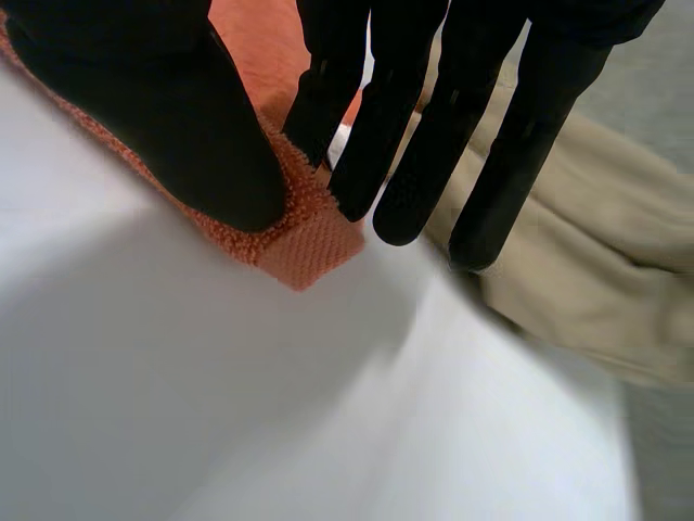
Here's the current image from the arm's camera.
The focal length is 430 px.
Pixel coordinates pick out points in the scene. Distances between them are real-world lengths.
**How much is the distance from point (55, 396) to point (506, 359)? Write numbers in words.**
Eighteen centimetres.

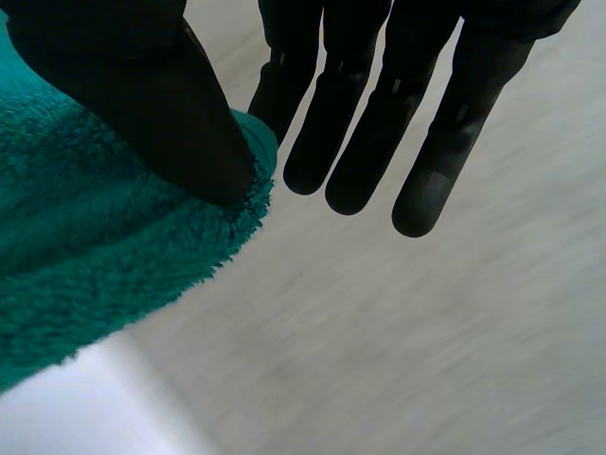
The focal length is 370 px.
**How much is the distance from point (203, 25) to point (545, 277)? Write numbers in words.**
Sixty-one centimetres.

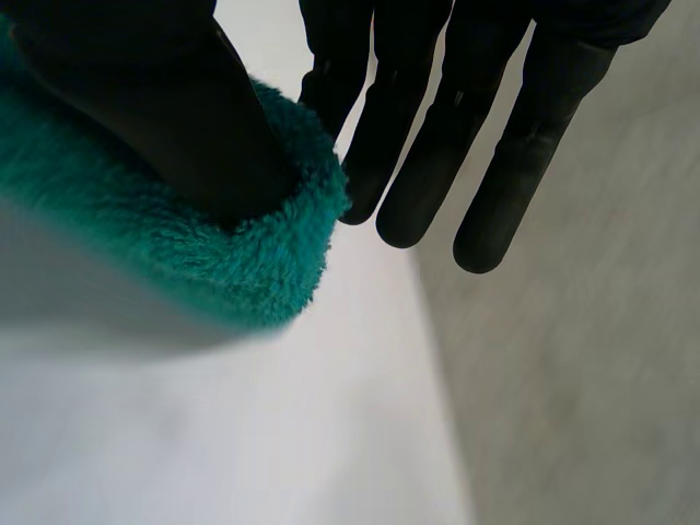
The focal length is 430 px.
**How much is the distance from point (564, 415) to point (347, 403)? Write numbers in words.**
Thirty-six centimetres.

